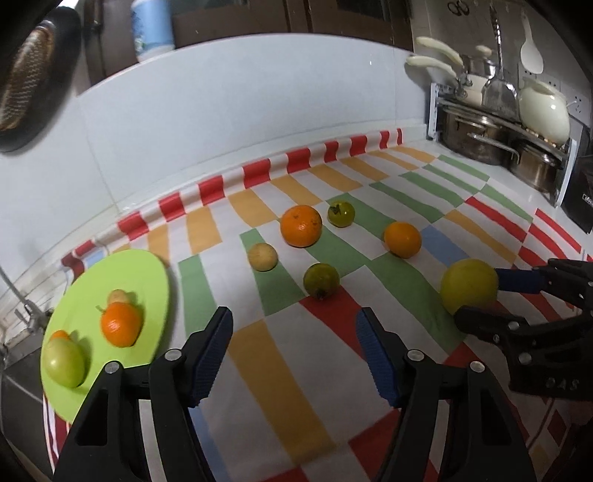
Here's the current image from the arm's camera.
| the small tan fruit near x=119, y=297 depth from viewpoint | 169mm. |
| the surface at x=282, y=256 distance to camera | 223mm. |
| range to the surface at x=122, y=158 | 236mm. |
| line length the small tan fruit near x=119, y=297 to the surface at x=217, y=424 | 148mm. |
